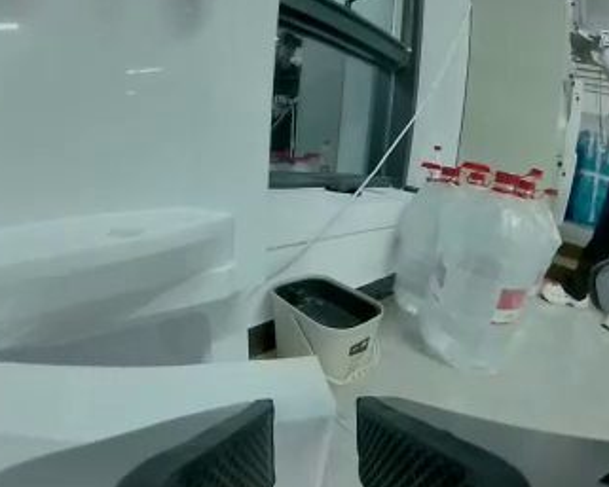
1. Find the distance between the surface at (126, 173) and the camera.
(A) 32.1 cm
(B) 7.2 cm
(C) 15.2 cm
C
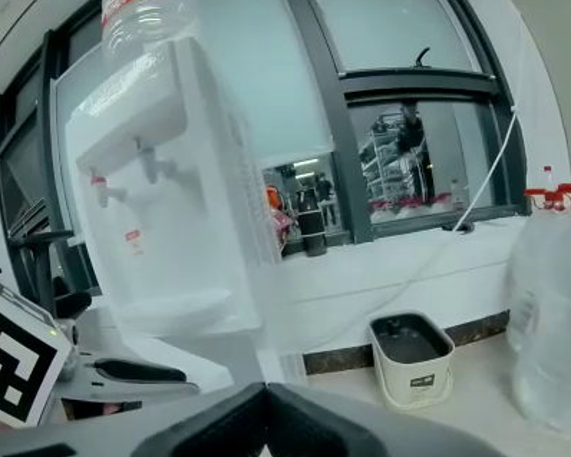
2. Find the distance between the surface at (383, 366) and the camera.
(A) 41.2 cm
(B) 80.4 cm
A
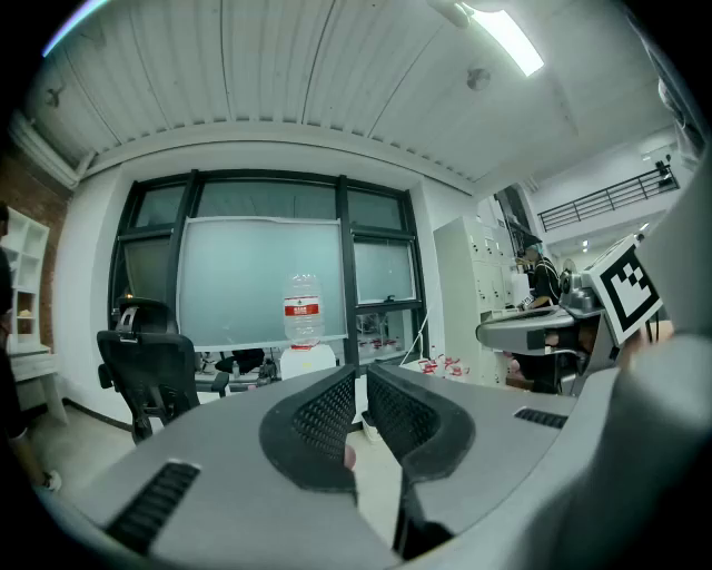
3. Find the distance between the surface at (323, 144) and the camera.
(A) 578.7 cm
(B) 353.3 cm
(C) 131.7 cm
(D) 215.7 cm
C
